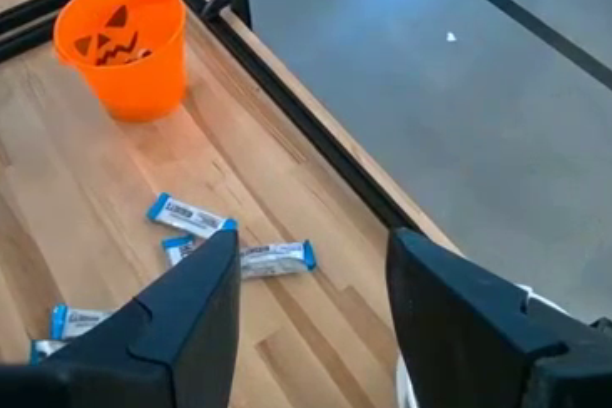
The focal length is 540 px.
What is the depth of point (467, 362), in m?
0.07
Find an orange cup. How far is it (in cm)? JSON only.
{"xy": [119, 24], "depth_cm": 68.4}
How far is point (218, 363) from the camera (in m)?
0.08
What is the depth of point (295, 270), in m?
0.55
